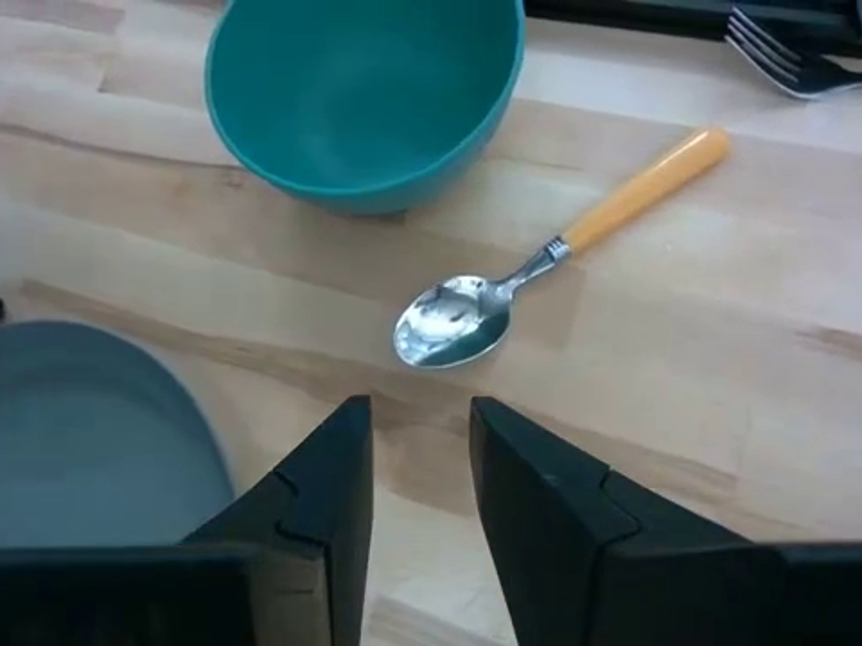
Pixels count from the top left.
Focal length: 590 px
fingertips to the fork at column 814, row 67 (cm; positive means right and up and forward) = [20, 7, 22]
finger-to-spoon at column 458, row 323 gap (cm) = 17
